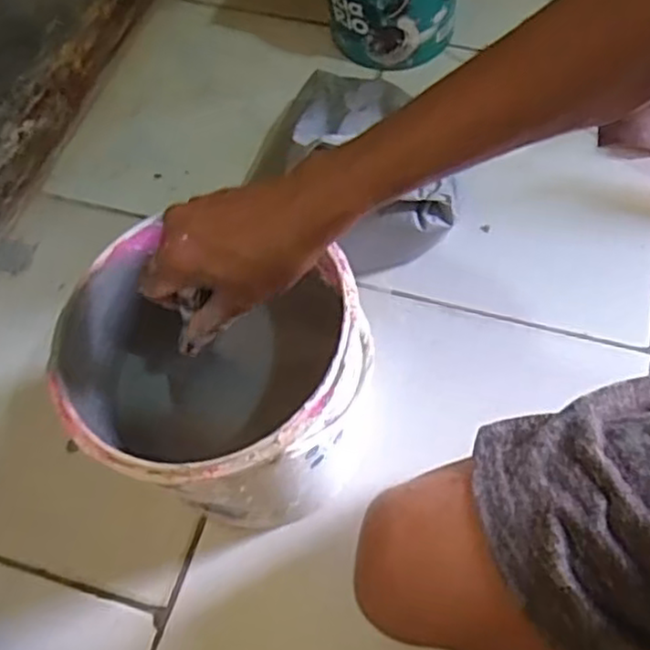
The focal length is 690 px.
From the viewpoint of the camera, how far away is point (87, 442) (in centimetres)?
42.2

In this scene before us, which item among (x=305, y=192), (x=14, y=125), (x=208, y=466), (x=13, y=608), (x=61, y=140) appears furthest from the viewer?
(x=61, y=140)

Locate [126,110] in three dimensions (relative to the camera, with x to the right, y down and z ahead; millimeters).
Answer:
(-213, -238, 756)

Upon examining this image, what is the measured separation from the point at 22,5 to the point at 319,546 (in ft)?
1.842

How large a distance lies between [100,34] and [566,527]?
695 millimetres

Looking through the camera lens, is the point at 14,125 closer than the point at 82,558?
No

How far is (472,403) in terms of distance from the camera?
0.615 m

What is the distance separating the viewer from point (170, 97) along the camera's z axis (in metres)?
0.762

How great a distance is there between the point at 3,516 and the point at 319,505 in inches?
9.92

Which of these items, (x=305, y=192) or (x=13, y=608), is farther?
(x=13, y=608)

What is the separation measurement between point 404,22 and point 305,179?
411 mm

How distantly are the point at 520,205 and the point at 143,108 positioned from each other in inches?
16.53

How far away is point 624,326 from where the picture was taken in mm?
605

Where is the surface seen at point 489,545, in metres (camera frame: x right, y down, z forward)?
(0.099, 0.125, 0.425)

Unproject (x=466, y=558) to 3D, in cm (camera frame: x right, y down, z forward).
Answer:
(8.7, 13.3, 43.2)

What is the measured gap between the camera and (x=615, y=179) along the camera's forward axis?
661 mm

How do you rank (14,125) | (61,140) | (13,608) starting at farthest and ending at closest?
(61,140)
(14,125)
(13,608)

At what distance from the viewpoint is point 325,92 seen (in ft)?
2.078

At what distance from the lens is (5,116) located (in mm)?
680

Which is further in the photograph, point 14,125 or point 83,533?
point 14,125

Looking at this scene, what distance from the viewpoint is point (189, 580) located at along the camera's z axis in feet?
1.892

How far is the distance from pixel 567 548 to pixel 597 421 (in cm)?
8.7

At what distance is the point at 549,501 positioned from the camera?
1.368ft
